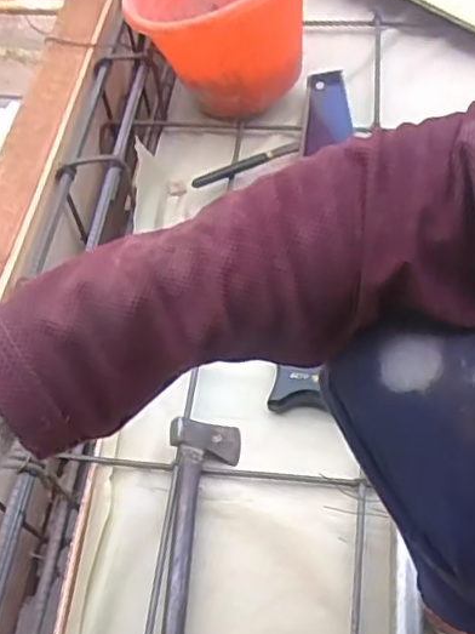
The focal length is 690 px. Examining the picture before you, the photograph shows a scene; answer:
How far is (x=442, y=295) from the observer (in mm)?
303

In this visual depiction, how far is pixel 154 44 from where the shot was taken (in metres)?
0.922

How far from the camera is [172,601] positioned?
0.594 meters

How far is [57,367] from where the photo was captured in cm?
26.7

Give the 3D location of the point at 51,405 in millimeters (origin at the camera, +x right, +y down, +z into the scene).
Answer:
(-75, 36, 277)

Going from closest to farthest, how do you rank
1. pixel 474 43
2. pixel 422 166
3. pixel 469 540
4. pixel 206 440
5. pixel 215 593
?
pixel 422 166
pixel 469 540
pixel 215 593
pixel 206 440
pixel 474 43

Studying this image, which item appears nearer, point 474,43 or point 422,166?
point 422,166

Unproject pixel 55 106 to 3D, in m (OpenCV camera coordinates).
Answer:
(-0.223, -0.254, 0.884)

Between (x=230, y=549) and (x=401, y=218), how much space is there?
449 mm

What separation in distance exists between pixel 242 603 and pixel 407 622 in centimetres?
15.2

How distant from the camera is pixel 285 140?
0.962m

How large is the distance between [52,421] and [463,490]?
0.197 meters

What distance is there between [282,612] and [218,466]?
0.156 meters

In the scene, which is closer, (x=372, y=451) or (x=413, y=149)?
(x=413, y=149)

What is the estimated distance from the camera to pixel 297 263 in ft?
0.957

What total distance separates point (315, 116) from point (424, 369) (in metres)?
0.793

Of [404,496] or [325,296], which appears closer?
[325,296]

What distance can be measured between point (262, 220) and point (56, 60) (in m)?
0.721

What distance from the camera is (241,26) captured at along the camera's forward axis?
0.863 m

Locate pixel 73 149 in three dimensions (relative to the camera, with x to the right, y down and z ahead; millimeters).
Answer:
(-190, -190, 830)

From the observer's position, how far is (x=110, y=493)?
66.1cm

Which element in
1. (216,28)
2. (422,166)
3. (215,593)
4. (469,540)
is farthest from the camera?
(216,28)

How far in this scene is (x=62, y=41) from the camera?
93.2 centimetres
